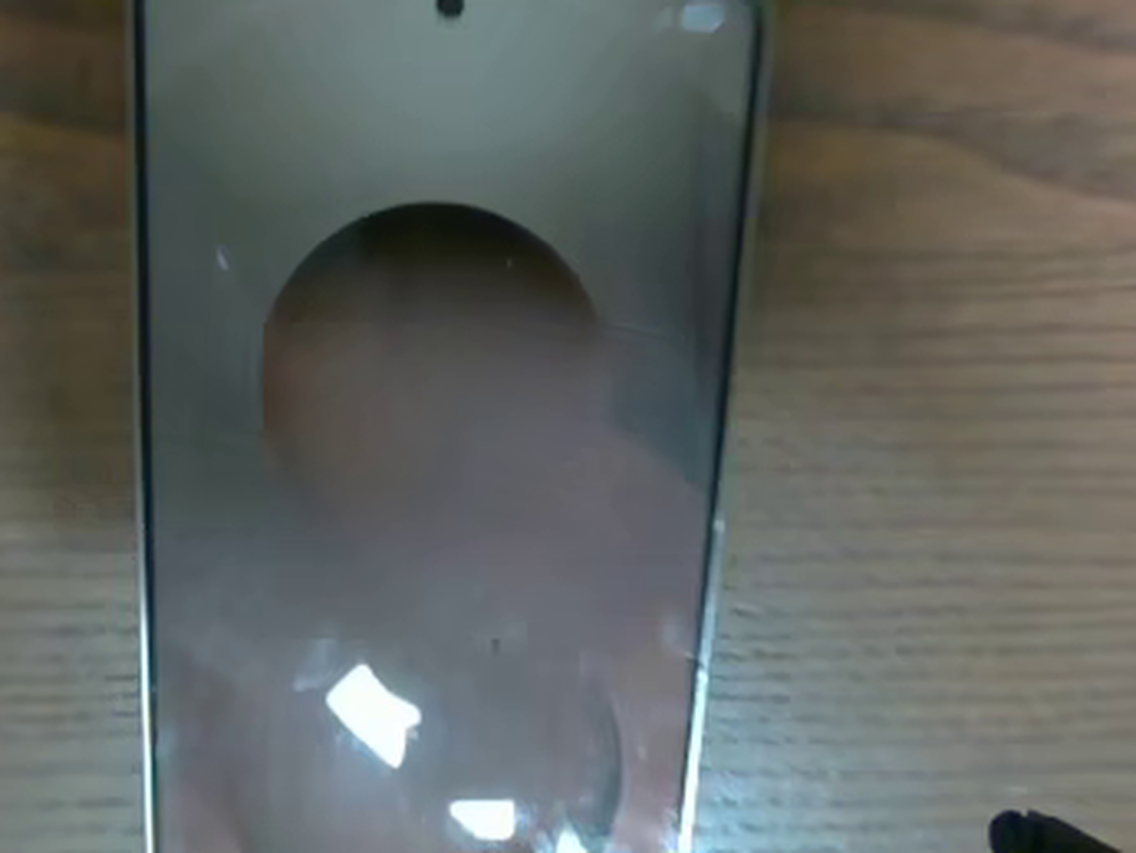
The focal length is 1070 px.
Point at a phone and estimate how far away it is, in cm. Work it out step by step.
Pixel: (449, 130)
Edges: (143, 518), (716, 518)
Apparent size = 716 − 143 = 573 px
Real size ≈ 7.5 cm
Depth = focal length × real size / apparent size = 1070 × 7.5 / 573 = 14.0 cm
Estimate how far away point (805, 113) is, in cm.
13.9
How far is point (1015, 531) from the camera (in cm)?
15.4
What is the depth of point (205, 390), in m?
0.14
